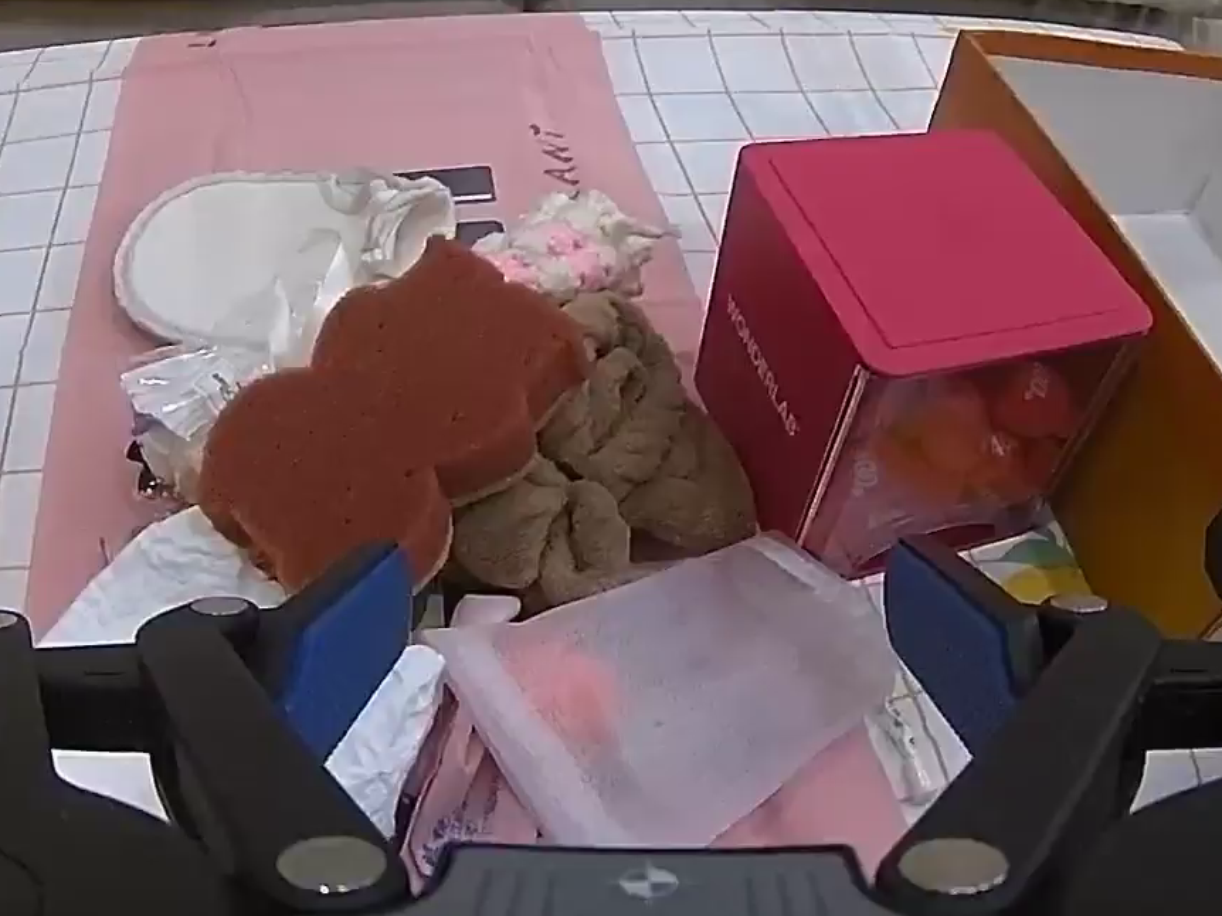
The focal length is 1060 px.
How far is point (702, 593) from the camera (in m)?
0.332
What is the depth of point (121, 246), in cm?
44.5
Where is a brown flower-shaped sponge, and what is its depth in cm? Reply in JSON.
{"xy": [433, 377], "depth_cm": 30.6}
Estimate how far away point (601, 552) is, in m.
0.326
